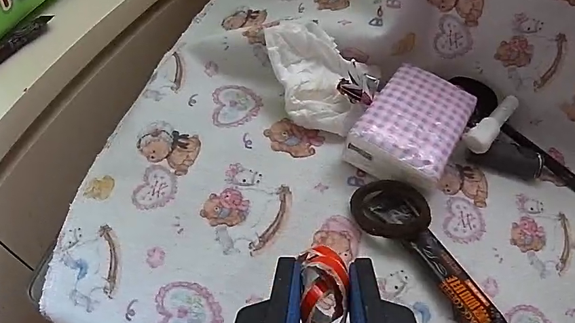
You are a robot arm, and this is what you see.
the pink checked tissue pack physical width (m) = 0.052
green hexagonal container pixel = can't see any green hexagonal container
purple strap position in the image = no purple strap visible
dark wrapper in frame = yes
